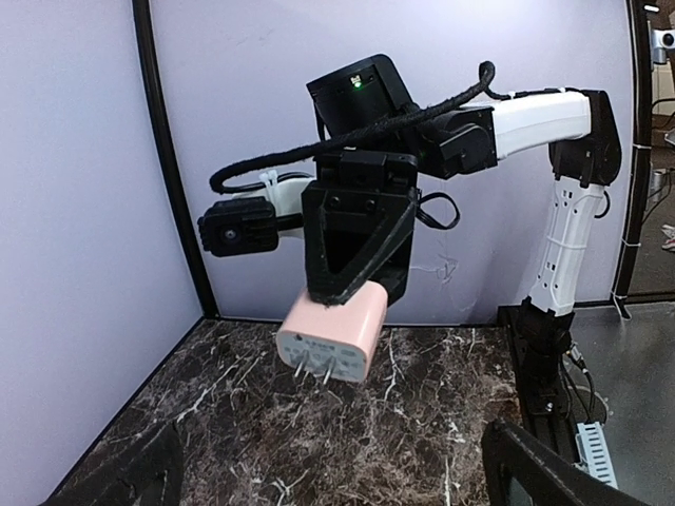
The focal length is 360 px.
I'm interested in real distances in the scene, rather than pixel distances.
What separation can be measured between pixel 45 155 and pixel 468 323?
92.3cm

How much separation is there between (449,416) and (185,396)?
47.7 cm

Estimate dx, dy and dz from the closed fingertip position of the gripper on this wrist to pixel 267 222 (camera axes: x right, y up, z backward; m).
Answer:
(-0.043, 0.074, -0.143)

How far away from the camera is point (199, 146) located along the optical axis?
0.762 meters

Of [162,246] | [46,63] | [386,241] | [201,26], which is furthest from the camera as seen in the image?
[162,246]

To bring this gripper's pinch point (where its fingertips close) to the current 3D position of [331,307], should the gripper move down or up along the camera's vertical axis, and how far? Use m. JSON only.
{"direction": "up", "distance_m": 0.030}

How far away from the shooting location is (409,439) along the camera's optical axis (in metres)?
0.478

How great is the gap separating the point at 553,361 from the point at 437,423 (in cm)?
21.1

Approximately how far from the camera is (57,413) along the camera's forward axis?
0.463 m

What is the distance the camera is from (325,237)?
7.71 inches

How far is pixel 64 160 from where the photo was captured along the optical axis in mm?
517

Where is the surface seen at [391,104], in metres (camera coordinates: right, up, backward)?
(0.050, 0.118, -0.268)

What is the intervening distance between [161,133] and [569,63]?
2.840ft

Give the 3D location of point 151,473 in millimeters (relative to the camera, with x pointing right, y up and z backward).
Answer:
(-44, -55, -71)

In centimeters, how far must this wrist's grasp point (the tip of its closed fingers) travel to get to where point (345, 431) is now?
47.3

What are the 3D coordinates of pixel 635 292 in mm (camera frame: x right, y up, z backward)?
(733, -92, -645)

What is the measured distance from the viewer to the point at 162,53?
68.0cm

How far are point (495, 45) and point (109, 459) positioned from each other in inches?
38.87

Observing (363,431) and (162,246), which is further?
(162,246)

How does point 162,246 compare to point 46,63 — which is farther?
point 162,246

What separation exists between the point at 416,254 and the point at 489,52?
42.9cm

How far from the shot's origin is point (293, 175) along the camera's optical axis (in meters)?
0.251

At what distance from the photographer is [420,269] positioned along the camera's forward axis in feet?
2.466

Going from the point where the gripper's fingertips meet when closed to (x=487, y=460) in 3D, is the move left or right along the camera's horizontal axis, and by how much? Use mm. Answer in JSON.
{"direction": "right", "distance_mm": 44}

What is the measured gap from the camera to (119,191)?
654 mm

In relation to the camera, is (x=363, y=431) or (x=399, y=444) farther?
(x=363, y=431)

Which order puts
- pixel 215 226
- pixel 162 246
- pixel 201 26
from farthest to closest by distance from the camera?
pixel 162 246, pixel 201 26, pixel 215 226
